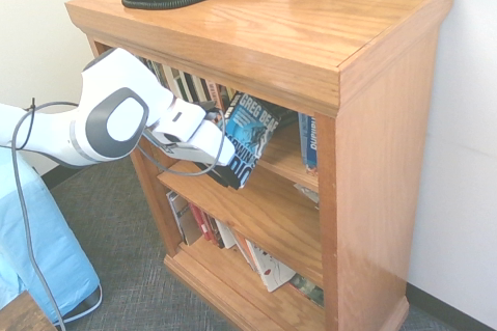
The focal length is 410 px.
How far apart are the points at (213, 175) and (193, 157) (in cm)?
7.6
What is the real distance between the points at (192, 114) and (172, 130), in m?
0.040
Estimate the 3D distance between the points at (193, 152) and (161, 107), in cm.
9.9
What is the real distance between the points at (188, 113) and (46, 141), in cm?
22.4
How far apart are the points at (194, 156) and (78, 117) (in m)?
0.213
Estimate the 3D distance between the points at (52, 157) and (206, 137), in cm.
24.9
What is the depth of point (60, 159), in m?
0.655
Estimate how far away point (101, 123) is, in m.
0.577
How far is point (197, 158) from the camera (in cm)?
72.3
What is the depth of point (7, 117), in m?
0.598
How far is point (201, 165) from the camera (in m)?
0.772
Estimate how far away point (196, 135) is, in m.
0.657
